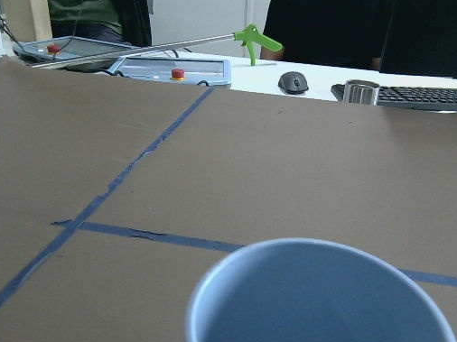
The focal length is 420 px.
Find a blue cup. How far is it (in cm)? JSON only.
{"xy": [286, 305], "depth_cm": 16.2}
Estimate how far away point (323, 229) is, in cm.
34.9
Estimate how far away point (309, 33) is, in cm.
146.6
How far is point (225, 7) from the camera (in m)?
2.476
